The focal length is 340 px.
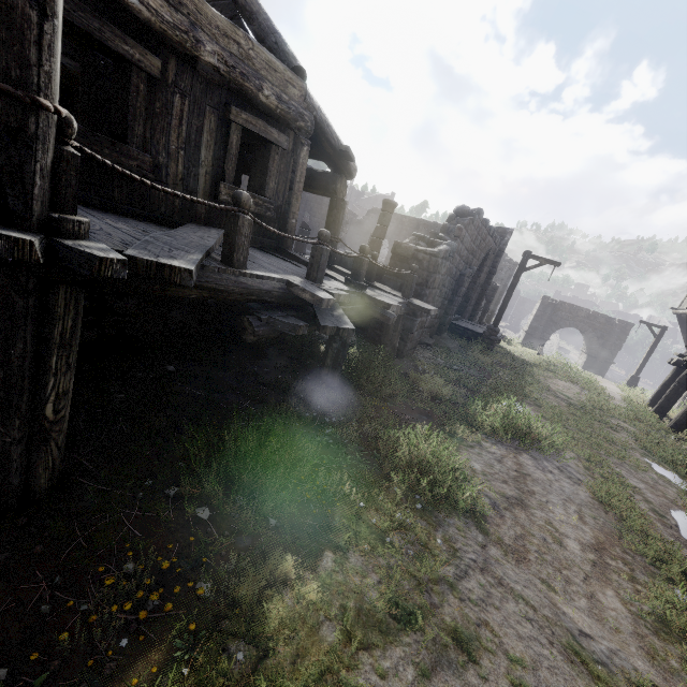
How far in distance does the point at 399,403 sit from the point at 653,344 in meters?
24.8

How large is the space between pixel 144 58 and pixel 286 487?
17.8ft

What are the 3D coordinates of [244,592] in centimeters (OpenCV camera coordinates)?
(-73, 182, 251)

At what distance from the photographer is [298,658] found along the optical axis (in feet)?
7.40

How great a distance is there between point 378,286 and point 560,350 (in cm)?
6283

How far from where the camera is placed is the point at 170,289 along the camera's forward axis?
3066 mm

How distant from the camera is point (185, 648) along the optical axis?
2213 mm

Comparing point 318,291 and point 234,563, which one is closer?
point 234,563

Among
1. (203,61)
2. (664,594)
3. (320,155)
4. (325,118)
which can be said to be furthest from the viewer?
(320,155)

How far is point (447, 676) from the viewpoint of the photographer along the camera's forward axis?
236 centimetres

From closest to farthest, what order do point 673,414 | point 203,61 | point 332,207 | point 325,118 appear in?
point 203,61 < point 325,118 < point 332,207 < point 673,414

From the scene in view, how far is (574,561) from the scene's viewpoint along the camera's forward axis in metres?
3.89

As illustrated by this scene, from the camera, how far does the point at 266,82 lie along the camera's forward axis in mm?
5648

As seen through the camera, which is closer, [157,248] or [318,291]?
[157,248]

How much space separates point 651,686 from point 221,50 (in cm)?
838

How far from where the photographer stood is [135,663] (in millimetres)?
2072

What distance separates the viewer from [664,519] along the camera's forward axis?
5.46 metres

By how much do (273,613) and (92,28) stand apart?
5.98 meters

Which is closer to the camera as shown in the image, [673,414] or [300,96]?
[300,96]

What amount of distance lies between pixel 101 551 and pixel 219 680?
1292mm

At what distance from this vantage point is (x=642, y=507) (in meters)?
5.62

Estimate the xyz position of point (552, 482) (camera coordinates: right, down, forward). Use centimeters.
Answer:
(331, 221, 545)

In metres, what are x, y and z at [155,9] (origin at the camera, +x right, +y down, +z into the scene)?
(-2.24, -3.97, 4.08)
